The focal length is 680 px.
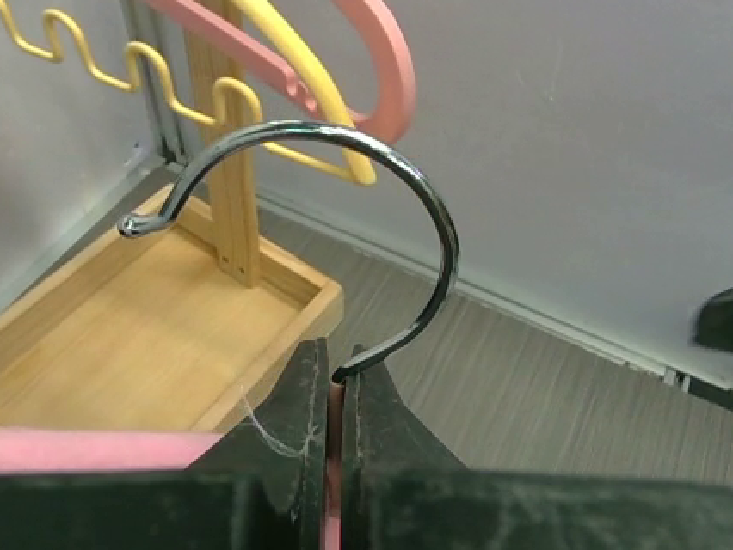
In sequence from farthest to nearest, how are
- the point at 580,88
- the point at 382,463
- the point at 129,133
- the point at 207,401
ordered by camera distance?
the point at 129,133, the point at 207,401, the point at 580,88, the point at 382,463

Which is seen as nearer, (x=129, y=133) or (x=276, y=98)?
(x=276, y=98)

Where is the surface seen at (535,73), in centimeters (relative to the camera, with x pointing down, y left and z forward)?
(-17.1, -14.3, 57.5)

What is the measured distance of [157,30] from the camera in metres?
0.733

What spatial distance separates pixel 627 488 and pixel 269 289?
0.674 metres

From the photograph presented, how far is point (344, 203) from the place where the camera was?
0.800 meters

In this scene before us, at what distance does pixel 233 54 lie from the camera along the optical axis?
35.0 centimetres

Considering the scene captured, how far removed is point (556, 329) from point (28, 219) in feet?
1.890

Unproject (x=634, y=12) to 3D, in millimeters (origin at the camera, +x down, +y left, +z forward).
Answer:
(-194, -198, 505)

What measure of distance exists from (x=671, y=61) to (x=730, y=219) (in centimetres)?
15.6

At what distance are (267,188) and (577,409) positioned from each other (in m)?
0.453

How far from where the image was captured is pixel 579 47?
1.781ft

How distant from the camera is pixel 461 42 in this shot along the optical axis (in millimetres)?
588

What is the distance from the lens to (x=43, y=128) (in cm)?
67.7

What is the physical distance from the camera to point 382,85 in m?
0.271

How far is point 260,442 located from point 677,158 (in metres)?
0.566

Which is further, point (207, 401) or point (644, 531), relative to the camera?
point (207, 401)

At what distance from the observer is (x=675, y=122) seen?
54.9 centimetres

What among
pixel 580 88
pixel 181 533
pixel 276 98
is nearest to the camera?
pixel 181 533

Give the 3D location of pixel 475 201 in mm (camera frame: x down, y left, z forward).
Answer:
(-76, -113, 705)

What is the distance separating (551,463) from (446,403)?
106 millimetres

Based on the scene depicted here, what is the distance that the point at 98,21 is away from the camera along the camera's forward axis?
27.05 inches

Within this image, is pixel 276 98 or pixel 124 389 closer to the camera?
pixel 124 389
